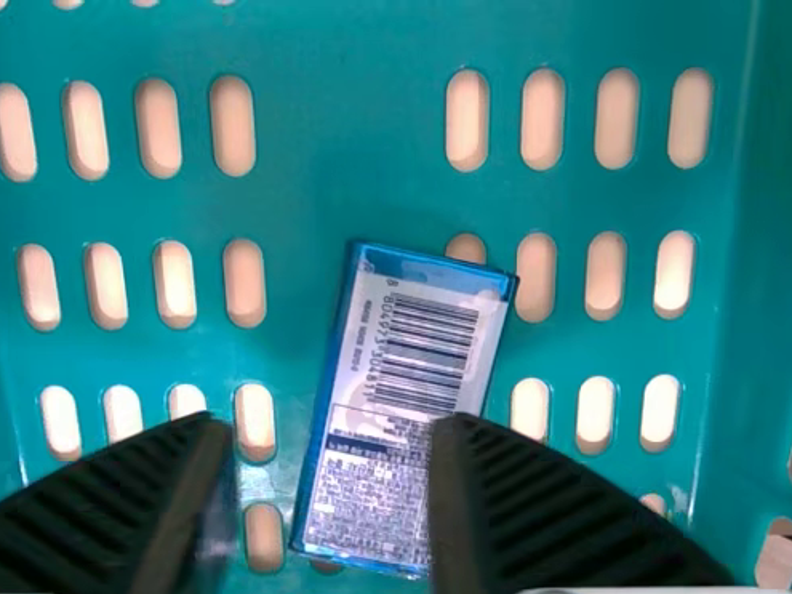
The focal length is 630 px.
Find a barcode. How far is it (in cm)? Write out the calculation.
Position in the image: (424, 337)
Endpoints: (409, 409), (432, 301)
Span in the image = √((432 − 409)² + (409 − 301)²) = 110 px
Real span ≈ 2.6 cm
Distance = focal length × real span ÷ span in the image = 630 × 2.6 ÷ 110 = 14.9 cm
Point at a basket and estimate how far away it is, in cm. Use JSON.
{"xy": [672, 168], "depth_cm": 15.0}
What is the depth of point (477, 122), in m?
0.147
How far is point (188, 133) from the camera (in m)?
0.148
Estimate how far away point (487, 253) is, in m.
0.156
